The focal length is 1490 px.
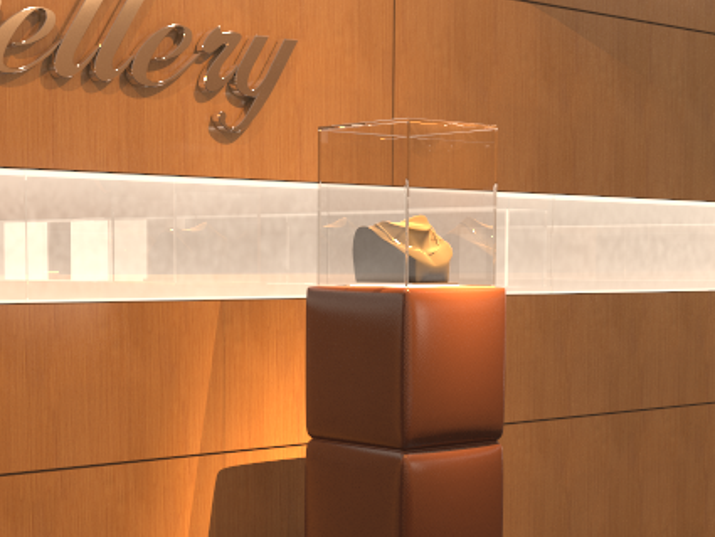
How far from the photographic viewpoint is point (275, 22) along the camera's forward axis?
5.14 metres

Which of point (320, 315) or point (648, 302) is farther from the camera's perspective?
point (648, 302)

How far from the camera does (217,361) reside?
4972 millimetres

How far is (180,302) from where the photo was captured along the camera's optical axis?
16.0 ft

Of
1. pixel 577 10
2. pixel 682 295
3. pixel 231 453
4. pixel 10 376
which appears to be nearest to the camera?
pixel 10 376

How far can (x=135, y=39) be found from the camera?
4.74 metres

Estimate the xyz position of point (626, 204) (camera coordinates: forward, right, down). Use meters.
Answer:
(6.51, 1.14, -0.27)

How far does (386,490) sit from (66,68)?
1.60 meters

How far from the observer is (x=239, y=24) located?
5.03m

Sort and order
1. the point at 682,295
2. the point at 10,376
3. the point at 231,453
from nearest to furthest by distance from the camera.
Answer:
the point at 10,376 < the point at 231,453 < the point at 682,295

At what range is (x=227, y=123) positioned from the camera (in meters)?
5.00

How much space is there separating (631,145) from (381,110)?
1.50m

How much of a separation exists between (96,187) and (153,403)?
718 mm

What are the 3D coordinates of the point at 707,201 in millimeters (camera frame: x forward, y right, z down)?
(6925, 1577, -296)

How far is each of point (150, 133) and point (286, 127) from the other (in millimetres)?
579

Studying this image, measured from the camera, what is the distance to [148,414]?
15.7 ft

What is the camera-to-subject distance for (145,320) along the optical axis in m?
4.76

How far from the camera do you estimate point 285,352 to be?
5177mm

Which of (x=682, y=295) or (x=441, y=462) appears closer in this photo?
(x=441, y=462)

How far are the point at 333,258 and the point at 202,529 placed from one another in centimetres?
103

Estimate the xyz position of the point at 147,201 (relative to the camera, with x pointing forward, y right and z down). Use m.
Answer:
(4.78, -0.67, -0.21)

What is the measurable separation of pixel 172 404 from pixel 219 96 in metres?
1.03

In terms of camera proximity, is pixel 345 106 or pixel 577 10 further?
pixel 577 10
